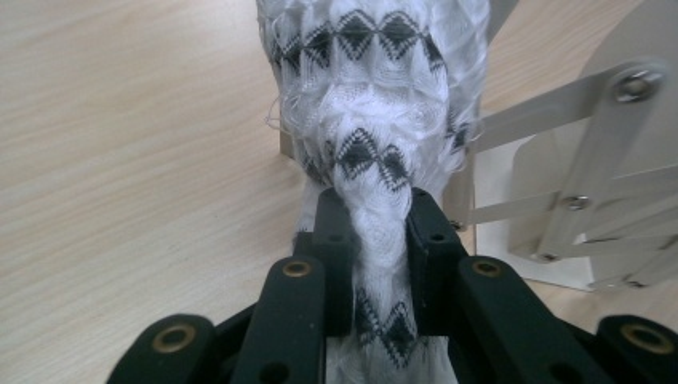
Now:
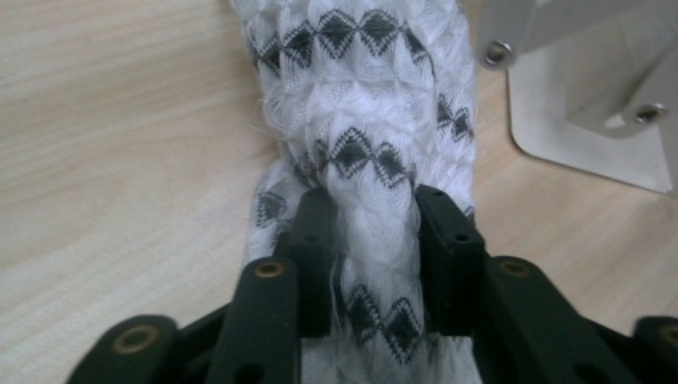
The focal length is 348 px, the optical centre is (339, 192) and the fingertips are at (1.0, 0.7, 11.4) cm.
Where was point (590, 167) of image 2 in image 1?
[534, 276]
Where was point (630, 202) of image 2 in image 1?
[563, 299]
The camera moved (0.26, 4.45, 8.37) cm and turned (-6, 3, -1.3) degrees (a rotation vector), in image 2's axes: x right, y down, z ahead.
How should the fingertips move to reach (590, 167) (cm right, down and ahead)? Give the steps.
In image 1: (534, 276)
Lens distortion: small
With the camera's turn undone = (534, 276) rotated by (6, -3, 1.3) degrees = (506, 240)
Shift in x = 506 - 590 = -84 px
Pixels from centre = 506 - 339 = 167 px
Depth = (focal length * move right - pixels from centre * move ahead) / shift = (348 * 0.26 - 167 * 8.37) / (-84) = (90.48 - 1397.79) / (-84) = -1307.31 / (-84) = 15.6 cm
Right of the camera = (x - centre x) * depth / focal length = (590 - 339) * 15.6 / 348 = 11.3 cm
Down from the camera = (y - centre y) * depth / focal length = (167 - 192) * 15.6 / 348 = -1.1 cm
From the fingertips = (right, down, depth) - fingertips = (11.3, -1.1, 15.6) - (1.0, 0.7, 11.4) = (10.3, -1.8, 4.2) cm
Would the fingertips close on that exact spot? no
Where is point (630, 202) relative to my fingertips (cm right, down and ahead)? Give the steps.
In image 1: (563, 299)
Lens distortion: small
With the camera's turn undone = (563, 299) rotated by (6, -3, 1.3) degrees = (531, 262)
Shift in x = 531 - 630 = -99 px
Pixels from centre = 531 - 339 = 192 px
Depth = (focal length * move right - pixels from centre * move ahead) / shift = (348 * 0.26 - 192 * 8.37) / (-99) = (90.48 - 1607.04) / (-99) = -1516.56 / (-99) = 15.3 cm
Right of the camera = (x - centre x) * depth / focal length = (630 - 339) * 15.3 / 348 = 12.8 cm
Down from the camera = (y - centre y) * depth / focal length = (202 - 192) * 15.3 / 348 = 0.4 cm
From the fingertips = (right, down, depth) - fingertips = (12.8, 0.4, 15.3) - (1.0, 0.7, 11.4) = (11.8, -0.3, 3.9) cm
Would the fingertips close on that exact spot? no
